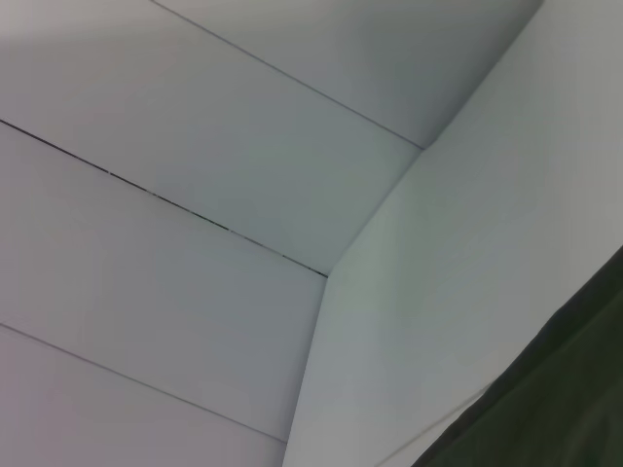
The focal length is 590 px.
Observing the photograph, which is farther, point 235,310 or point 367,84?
point 235,310

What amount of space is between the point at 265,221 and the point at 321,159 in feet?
0.66

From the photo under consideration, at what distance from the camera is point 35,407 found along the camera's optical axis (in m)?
0.91

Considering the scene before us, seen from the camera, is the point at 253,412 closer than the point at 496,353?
No

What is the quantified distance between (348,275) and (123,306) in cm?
42.3

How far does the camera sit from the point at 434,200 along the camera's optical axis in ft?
2.93

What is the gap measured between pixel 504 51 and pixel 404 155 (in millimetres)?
247

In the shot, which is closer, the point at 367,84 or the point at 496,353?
the point at 496,353

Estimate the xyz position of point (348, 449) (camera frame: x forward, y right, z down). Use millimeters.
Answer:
(770, 41, 278)

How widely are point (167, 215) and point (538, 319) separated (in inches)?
33.58

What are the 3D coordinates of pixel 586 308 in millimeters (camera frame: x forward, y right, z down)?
(447, 202, 55)

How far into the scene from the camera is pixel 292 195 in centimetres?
116.8

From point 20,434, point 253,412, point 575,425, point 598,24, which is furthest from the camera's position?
point 253,412

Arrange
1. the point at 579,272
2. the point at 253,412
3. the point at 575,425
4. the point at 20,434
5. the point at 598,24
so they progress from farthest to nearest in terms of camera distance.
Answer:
the point at 253,412 > the point at 20,434 > the point at 598,24 > the point at 579,272 > the point at 575,425

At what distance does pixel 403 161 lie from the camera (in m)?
1.09

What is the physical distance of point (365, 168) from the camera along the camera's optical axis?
3.633ft

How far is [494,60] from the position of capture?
0.93 meters

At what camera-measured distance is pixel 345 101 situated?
40.01 inches

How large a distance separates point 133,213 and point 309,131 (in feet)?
1.27

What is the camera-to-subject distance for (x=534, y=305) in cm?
52.0

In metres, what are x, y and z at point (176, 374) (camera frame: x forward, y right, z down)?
(1.042, -0.248, 0.243)

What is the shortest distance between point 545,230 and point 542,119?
0.590 ft

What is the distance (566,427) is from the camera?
0.41 metres
